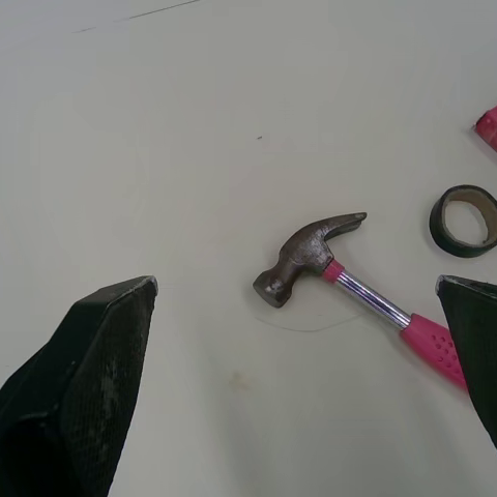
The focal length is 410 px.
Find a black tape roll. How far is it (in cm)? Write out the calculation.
Position in the image: (470, 194)
Endpoints: (441, 196), (492, 247)
Span in pixels = √((492 - 441)² + (247 - 196)²) = 72 px
True span ≈ 4.1 cm
Depth = focal length · true span / span in pixels = 410 · 4.1 / 72 = 23.3 cm
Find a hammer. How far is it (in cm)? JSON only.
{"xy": [304, 253], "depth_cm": 22.4}
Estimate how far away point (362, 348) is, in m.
0.221
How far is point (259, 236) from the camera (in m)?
0.242
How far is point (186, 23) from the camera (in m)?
0.308
